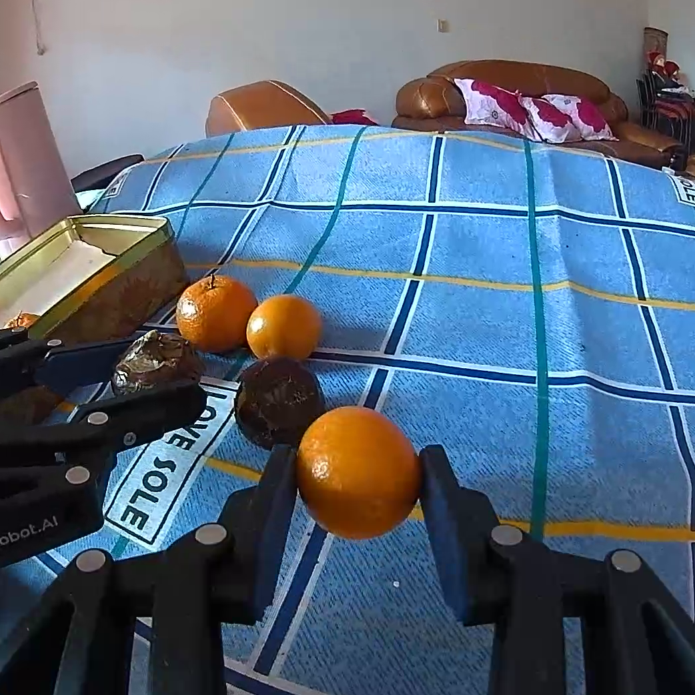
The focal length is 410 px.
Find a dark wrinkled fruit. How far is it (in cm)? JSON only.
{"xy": [281, 398], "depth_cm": 16.0}
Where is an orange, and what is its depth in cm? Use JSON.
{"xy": [358, 467], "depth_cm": 10.2}
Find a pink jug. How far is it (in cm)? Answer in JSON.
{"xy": [36, 187], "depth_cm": 35.5}
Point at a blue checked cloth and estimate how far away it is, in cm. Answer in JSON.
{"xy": [647, 371], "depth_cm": 17.7}
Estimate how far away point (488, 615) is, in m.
0.06
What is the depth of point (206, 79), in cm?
190.2
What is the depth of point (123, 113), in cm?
183.9
